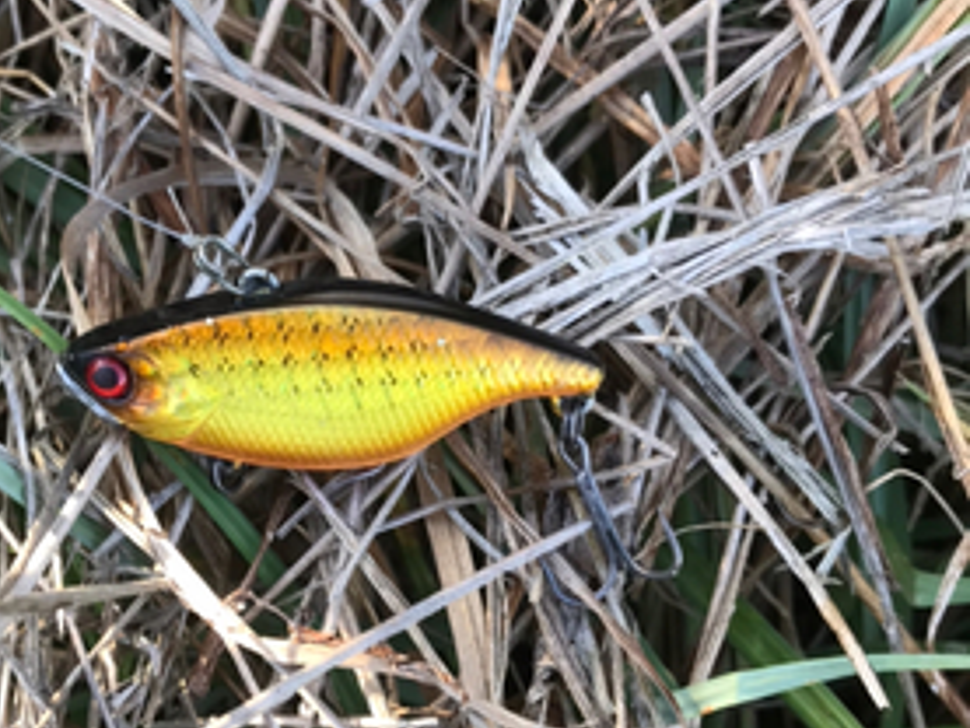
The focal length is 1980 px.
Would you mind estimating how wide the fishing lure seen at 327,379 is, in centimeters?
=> 2.3
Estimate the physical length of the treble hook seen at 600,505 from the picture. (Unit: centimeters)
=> 2.5
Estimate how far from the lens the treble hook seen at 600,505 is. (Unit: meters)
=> 0.258
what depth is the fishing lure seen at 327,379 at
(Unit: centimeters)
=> 24.6
